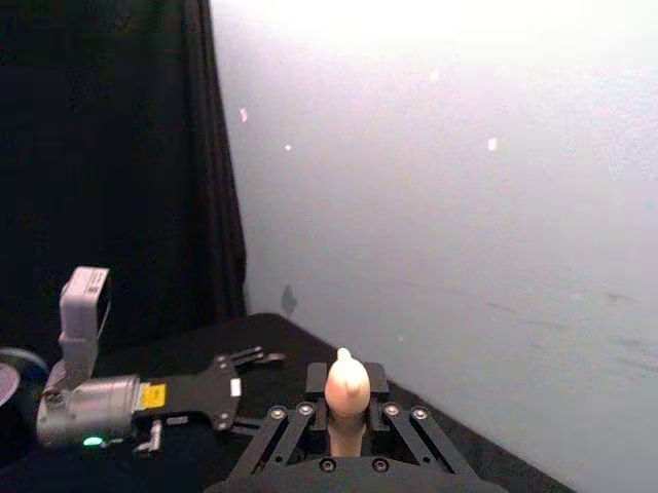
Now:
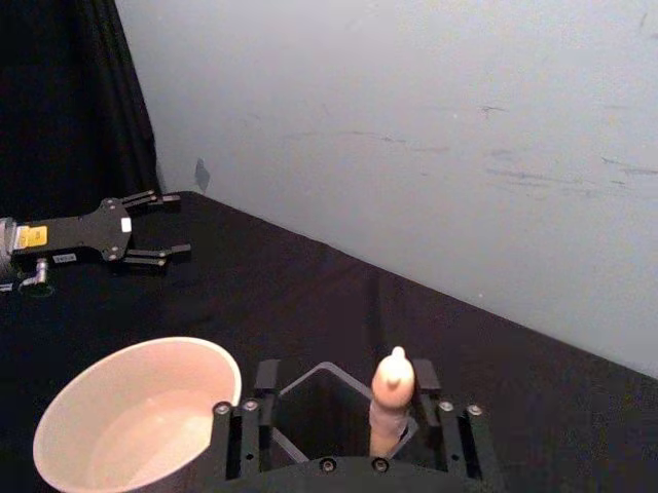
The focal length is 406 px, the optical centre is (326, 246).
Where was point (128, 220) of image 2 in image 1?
[237, 381]
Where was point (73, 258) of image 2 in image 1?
[185, 420]
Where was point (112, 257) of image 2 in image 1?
[222, 426]
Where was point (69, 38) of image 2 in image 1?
[187, 174]
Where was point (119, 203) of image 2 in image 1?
[229, 361]
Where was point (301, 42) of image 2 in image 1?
[405, 202]
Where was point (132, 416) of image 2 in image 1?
out of view
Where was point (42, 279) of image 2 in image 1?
[156, 446]
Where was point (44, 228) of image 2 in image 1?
[163, 387]
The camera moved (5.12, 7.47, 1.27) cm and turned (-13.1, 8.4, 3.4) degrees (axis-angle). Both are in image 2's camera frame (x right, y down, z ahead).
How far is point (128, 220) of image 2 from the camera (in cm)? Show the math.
In image 1: (237, 381)
Lens distortion: small
With the camera's turn undone = (237, 381) rotated by (13.1, -8.4, -3.4) degrees = (184, 294)
Disparity in y = 294 - 220 = 74 px
Pixels from centre = 294 - 246 = 48 px
Depth = (focal length * move down - pixels from centre * move ahead) / disparity = (406 * 7.47 - 48 * 1.27) / 74 = (3032.82 - 60.96) / 74 = 2971.86 / 74 = 40.2 cm
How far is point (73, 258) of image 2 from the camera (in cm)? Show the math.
In image 1: (185, 420)
Lens distortion: small
With the camera's turn undone = (185, 420) rotated by (13.1, -8.4, -3.4) degrees = (135, 335)
Disparity in y = 335 - 258 = 77 px
Pixels from centre = 335 - 246 = 89 px
Depth = (focal length * move down - pixels from centre * move ahead) / disparity = (406 * 7.47 - 89 * 1.27) / 77 = (3032.82 - 113.03) / 77 = 2919.79 / 77 = 37.9 cm
